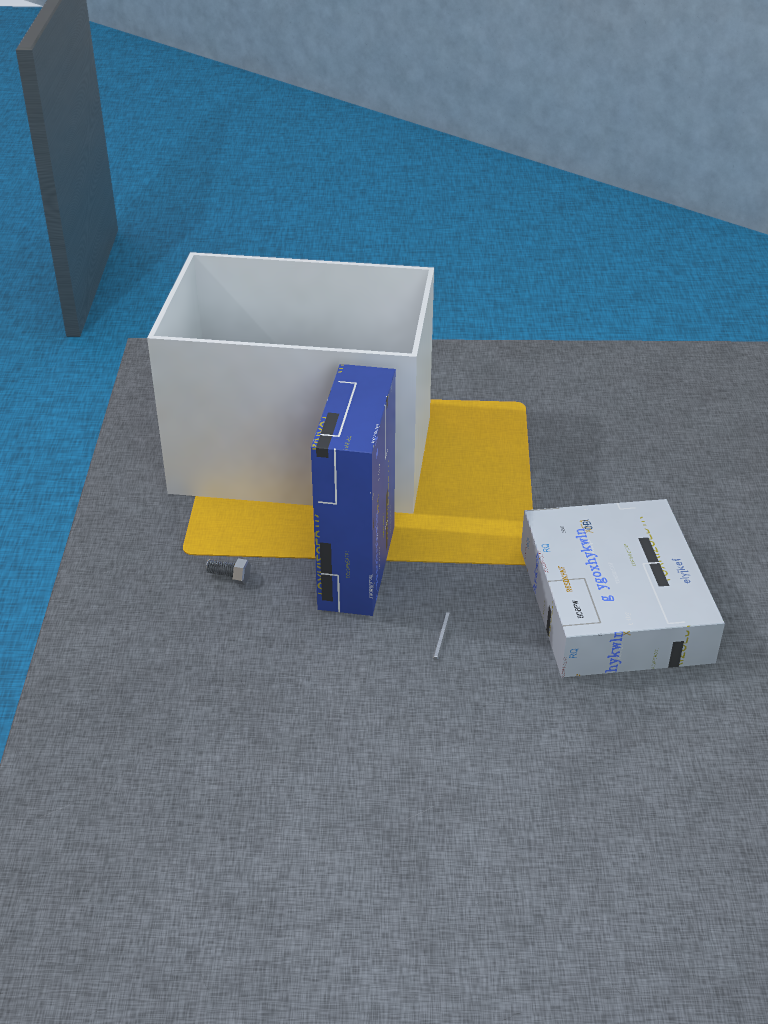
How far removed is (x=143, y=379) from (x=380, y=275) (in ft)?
1.298

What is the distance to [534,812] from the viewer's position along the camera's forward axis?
4.010ft

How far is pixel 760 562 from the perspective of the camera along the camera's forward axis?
1.496m

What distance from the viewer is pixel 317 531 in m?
1.359

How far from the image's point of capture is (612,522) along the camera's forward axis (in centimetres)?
145.5

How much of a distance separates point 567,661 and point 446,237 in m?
2.844

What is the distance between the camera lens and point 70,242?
343.2 cm

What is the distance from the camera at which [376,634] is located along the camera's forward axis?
140.4 cm

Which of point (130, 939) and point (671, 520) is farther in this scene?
point (671, 520)

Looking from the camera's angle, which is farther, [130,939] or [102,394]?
[102,394]

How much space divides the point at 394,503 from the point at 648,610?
330 mm

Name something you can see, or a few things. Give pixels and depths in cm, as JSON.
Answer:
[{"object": "bolt", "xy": [230, 569], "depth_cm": 145.8}]

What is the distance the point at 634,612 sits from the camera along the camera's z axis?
134.3cm

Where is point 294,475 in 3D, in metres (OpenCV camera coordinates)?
(-0.106, -0.043, 1.547)

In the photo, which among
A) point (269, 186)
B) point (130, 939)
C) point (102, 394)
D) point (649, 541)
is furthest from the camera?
point (269, 186)

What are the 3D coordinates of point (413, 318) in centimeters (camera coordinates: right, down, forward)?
(3.6, -23.9, 161.6)

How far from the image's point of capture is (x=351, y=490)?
1.317 m

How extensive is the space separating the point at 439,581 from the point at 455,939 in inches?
17.88
